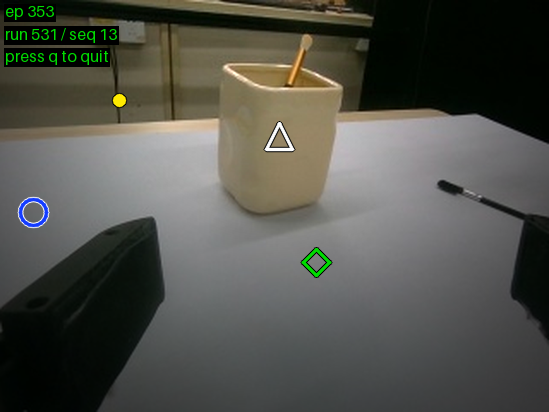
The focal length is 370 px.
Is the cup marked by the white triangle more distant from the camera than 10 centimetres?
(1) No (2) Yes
2
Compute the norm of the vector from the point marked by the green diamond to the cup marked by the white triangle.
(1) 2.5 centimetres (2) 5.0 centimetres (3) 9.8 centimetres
3
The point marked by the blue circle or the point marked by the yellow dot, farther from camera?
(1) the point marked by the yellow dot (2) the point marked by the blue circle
1
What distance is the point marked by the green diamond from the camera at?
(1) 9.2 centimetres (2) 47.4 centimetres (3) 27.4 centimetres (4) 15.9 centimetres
3
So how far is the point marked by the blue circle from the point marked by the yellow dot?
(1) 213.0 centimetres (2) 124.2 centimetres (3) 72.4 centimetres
2
